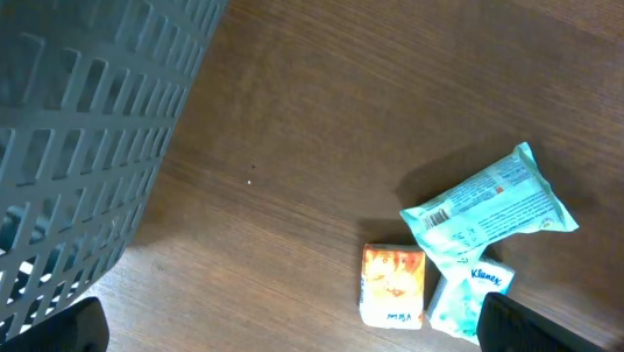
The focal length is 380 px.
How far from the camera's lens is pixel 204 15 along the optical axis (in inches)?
12.25

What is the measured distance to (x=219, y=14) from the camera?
0.354 meters

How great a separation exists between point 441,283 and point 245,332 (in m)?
0.202

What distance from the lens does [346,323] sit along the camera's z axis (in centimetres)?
37.8

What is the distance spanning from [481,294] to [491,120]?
0.158 m

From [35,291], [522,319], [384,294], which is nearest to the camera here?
[522,319]

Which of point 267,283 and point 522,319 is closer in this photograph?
point 522,319

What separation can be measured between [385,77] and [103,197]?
0.857 ft

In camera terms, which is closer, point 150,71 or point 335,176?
point 150,71

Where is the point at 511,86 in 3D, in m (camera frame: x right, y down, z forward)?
(0.182, -0.081, 0.353)

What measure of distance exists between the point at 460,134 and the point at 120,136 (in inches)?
11.37

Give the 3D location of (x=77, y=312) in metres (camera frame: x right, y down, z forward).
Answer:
(-0.054, 0.031, 0.083)

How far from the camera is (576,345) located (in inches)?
2.78

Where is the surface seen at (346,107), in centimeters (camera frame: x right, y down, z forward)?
(3.2, -6.5, 36.3)

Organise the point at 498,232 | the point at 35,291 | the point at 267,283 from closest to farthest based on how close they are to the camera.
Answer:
the point at 35,291, the point at 498,232, the point at 267,283

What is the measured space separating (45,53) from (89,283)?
0.755 ft

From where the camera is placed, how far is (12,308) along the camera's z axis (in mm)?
199

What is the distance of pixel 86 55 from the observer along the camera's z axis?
0.569ft

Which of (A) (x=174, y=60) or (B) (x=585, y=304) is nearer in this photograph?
(A) (x=174, y=60)

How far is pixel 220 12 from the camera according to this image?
354mm

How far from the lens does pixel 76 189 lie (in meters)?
0.217

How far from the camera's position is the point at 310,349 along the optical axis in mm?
383

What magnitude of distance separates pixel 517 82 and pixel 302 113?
0.199m
